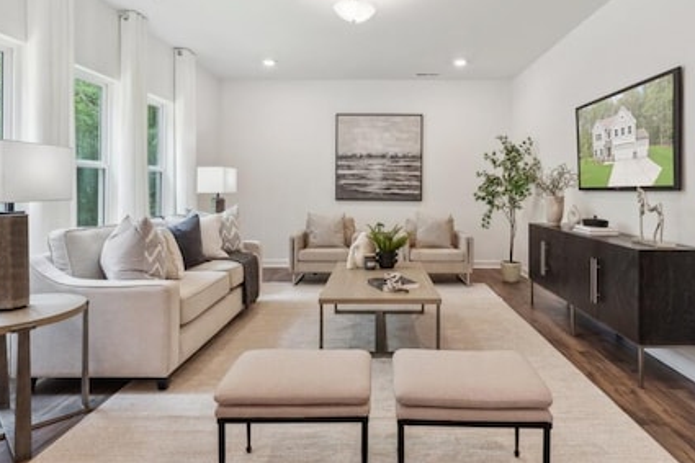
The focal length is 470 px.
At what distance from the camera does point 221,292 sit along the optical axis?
3.74 metres

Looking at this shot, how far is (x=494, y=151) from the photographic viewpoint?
662cm

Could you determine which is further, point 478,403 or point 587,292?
point 587,292

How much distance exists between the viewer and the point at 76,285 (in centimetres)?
281

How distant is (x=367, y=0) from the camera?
3874 millimetres

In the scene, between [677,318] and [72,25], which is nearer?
[677,318]

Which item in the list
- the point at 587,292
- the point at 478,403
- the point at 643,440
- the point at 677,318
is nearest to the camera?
the point at 478,403

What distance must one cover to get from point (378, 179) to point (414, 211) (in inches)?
28.5

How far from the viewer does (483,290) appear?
5366 mm

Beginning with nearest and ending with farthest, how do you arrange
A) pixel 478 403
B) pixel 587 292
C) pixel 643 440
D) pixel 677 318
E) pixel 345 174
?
pixel 478 403 < pixel 643 440 < pixel 677 318 < pixel 587 292 < pixel 345 174

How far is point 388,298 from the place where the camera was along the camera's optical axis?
312cm

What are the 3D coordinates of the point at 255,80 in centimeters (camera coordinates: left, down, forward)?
(132, -222, 691)

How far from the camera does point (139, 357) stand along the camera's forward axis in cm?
283

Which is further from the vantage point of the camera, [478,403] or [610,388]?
[610,388]

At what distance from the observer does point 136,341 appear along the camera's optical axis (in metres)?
2.83

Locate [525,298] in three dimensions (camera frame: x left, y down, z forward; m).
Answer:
(-1.93, 0.72, 4.94)

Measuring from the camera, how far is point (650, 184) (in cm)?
314

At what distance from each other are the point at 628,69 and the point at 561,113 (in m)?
1.41

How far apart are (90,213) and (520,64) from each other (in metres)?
5.13

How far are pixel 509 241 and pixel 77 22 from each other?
221 inches

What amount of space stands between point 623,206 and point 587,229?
36 centimetres

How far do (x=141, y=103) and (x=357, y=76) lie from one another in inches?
120

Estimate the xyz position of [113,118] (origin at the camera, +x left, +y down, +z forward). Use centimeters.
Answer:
(217, -106, 453)
